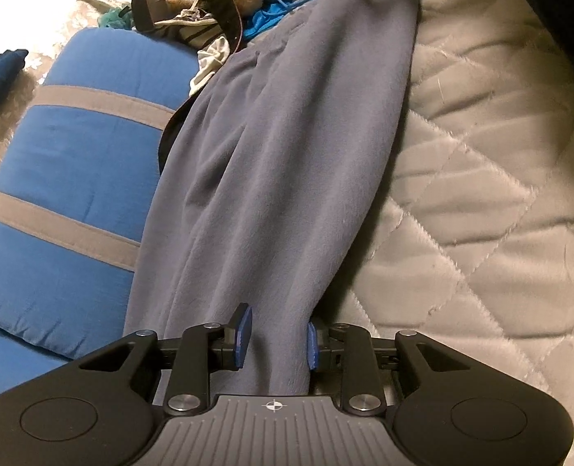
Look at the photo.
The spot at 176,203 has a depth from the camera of 0.335 m.
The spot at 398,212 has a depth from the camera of 0.139 m.
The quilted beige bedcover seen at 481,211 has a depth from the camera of 0.107 m.
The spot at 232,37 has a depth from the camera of 0.441 m.
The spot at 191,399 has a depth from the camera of 0.060 m.
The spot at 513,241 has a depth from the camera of 0.094 m.
